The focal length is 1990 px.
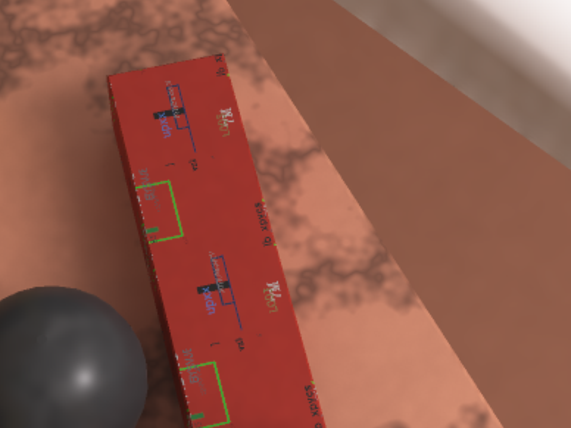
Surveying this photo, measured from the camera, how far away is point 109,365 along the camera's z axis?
67.3 cm

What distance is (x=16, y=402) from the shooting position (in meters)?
0.665

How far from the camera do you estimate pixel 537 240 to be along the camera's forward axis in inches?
60.96

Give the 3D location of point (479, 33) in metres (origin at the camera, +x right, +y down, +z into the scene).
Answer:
(0.024, -0.022, 0.241)

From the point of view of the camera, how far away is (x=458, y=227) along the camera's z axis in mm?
1554

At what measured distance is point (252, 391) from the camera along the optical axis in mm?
690

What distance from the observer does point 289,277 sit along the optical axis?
0.755 m

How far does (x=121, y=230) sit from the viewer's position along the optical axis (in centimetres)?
76.5

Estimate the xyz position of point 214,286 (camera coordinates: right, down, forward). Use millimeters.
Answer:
(-25, 26, 710)

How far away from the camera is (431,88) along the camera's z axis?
63.65 inches
